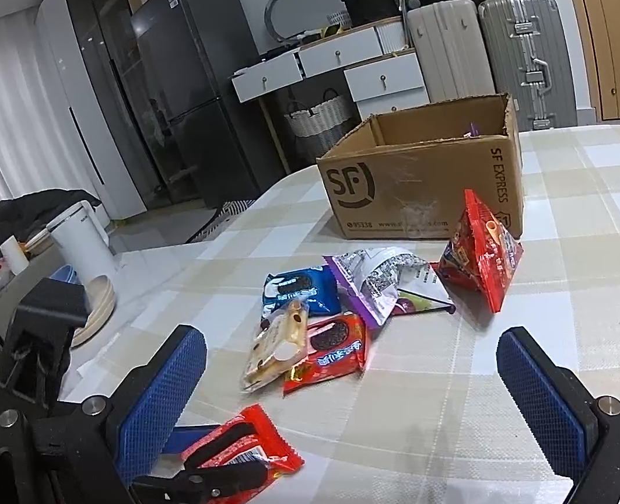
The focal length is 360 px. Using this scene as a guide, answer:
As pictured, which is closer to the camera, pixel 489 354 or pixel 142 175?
pixel 489 354

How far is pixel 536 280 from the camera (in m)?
0.24

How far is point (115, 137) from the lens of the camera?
8.247ft

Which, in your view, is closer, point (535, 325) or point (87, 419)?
point (87, 419)

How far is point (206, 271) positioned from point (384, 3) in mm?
1452

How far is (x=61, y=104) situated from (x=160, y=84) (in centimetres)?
151.7

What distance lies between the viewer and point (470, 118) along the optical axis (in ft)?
1.26

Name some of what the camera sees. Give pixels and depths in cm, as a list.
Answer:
- box (423, 176): 30.9 cm

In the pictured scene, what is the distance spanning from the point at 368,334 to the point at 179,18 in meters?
2.08

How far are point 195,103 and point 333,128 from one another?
0.87 meters

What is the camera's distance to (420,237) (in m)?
0.35

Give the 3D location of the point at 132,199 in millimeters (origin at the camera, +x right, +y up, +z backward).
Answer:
(-1584, 439, -2865)

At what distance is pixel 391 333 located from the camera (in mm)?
267

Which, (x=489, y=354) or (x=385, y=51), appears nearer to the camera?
(x=489, y=354)

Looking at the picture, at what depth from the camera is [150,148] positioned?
2407 mm

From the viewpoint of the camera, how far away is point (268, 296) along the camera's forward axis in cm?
32.5

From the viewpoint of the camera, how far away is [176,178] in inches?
96.60

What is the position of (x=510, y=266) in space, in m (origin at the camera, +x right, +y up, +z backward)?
(0.148, -0.013, -0.236)
